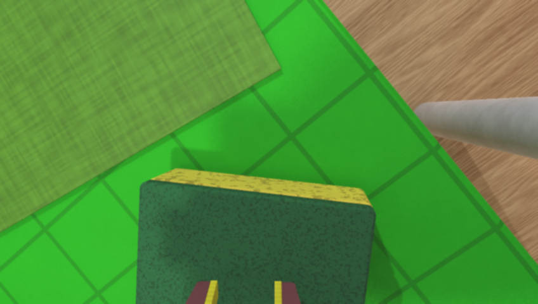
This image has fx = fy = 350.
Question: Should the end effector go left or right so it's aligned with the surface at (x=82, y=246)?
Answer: The answer is left.

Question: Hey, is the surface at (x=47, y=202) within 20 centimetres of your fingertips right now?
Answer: yes

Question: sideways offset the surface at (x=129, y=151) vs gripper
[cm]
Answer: Looks like 5.9 centimetres to the left.

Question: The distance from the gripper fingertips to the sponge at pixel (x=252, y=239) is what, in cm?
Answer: 1.7 centimetres in a straight line.

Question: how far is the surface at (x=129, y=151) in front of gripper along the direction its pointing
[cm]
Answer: 5.5 centimetres.

